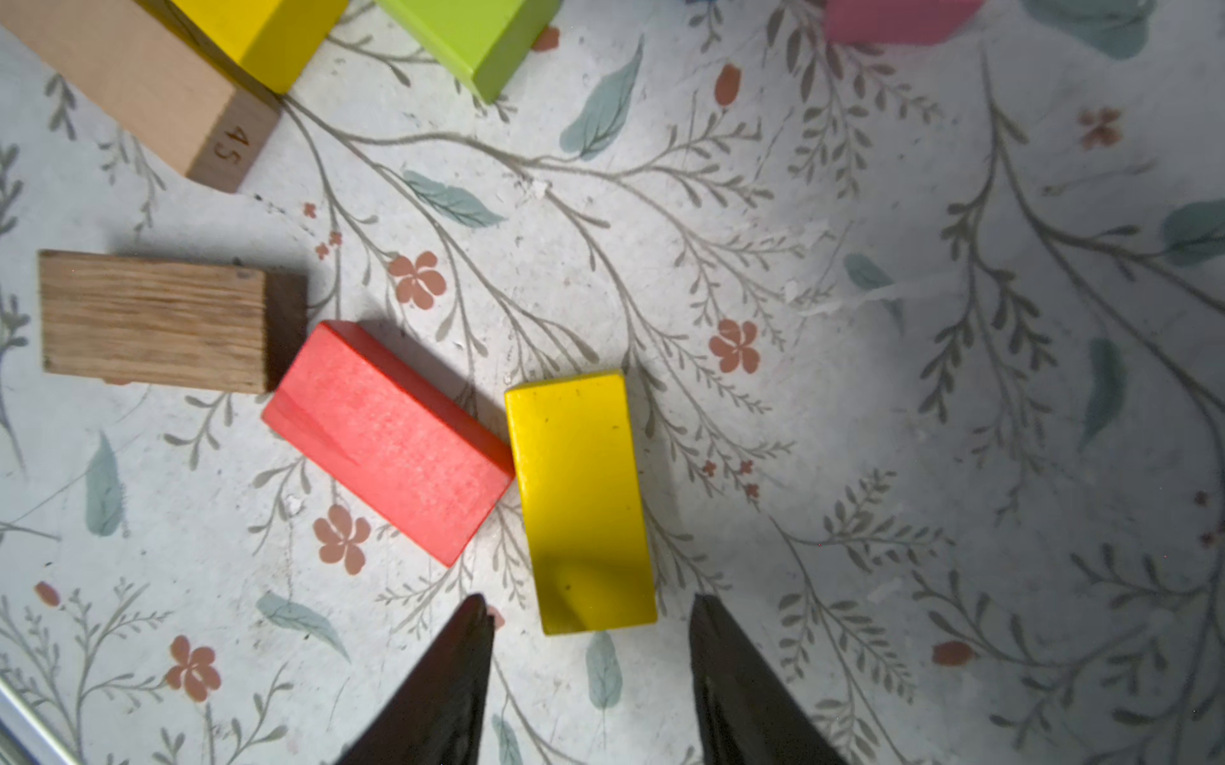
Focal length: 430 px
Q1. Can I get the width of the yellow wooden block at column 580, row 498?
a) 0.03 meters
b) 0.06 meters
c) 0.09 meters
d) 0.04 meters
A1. a) 0.03 meters

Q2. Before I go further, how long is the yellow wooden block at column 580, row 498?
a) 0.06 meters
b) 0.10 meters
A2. a) 0.06 meters

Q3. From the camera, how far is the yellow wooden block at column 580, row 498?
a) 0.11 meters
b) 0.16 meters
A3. a) 0.11 meters

